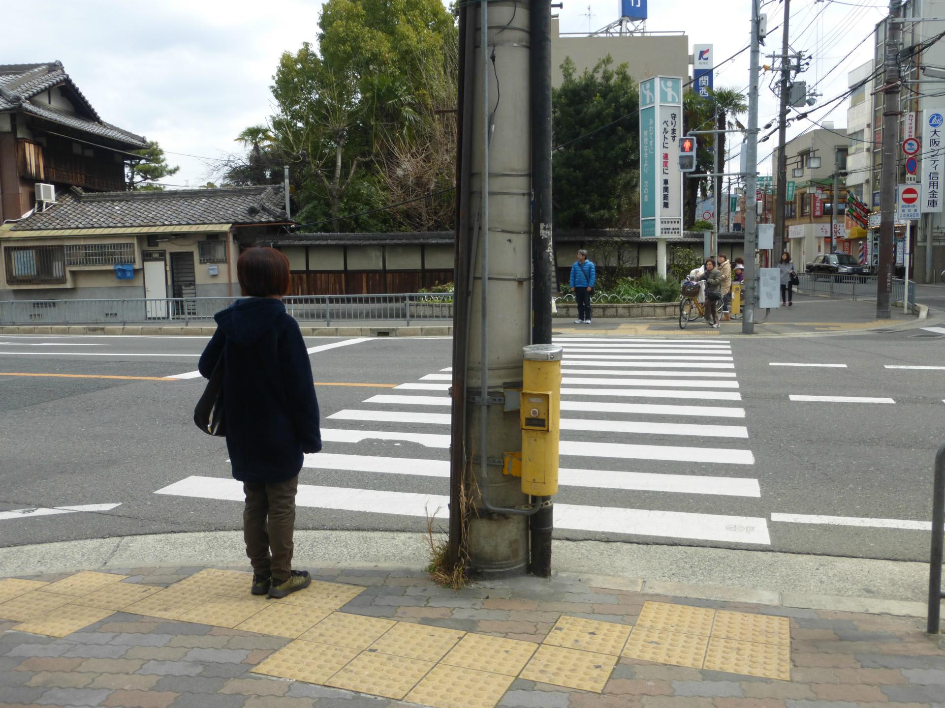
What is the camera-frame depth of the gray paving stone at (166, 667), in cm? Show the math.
Opposite edges: (140, 668), (202, 669)
Real size parallel to the image plane: about 28.1 cm
Size in pixels = sqrt((202 - 140)^2 + (669 - 668)^2) = 62 px
Focal length: about 780 px
Distance = focal length * real size / size in pixels = 780 * 28.1 / 62 = 353.5 cm
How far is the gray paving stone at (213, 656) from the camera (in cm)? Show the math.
Opposite edges: (186, 654), (246, 656)
Real size parallel to the image plane: about 28.1 cm
Size in pixels = sqrt((246 - 186)^2 + (656 - 654)^2) = 60 px
Distance = focal length * real size / size in pixels = 780 * 28.1 / 60 = 365.3 cm
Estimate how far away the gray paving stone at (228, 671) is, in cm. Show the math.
Opposite edges: (203, 672), (249, 671)
Real size parallel to the image plane: about 20.4 cm
Size in pixels = sqrt((249 - 203)^2 + (672 - 671)^2) = 46 px
Distance = focal length * real size / size in pixels = 780 * 20.4 / 46 = 345.9 cm
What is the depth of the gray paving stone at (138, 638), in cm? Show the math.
Opposite edges: (112, 639), (169, 641)
Real size parallel to the image plane: about 28.0 cm
Size in pixels = sqrt((169 - 112)^2 + (641 - 639)^2) = 57 px
Distance = focal length * real size / size in pixels = 780 * 28.0 / 57 = 383.2 cm
